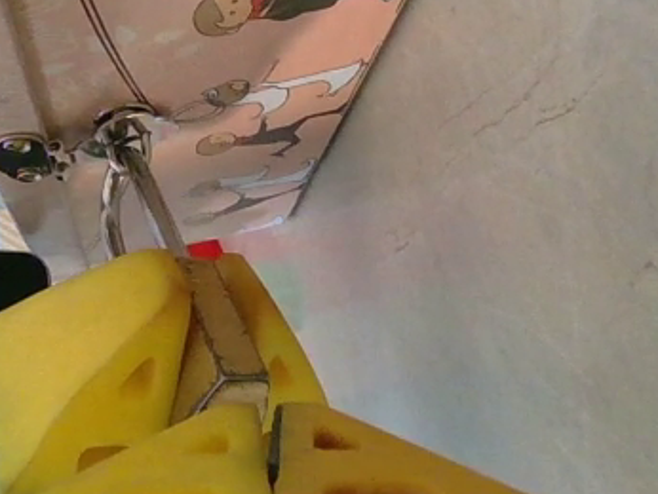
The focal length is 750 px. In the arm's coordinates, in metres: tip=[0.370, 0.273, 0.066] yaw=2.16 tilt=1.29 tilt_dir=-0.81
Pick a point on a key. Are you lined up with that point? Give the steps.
Key: pixel (227, 386)
Where the gripper would land if lowered straight down: (628, 349)
Error right in the image ≈ -0.010 m
Error up in the image ≈ 0.001 m
Image right, in the arm's axes = (cos(yaw), sin(yaw)) = (cos(2.16), sin(2.16)) = (-0.556, 0.831)
Image up, in the arm's axes = (-sin(yaw), cos(yaw)) = (-0.831, -0.556)
Move = error right × image right + error up × image up = -0.010 × (-0.556, 0.831) + 0.001 × (-0.831, -0.556) = (0.005, -0.009) m
Goal = tip + move = (0.370, 0.273) + (0.005, -0.009) = (0.375, 0.264) m
Distance to move = √(0.005² + (-0.009)²) = 0.010 m
Lined up (within 0.02 m)? 0.010 < 0.02, so yes
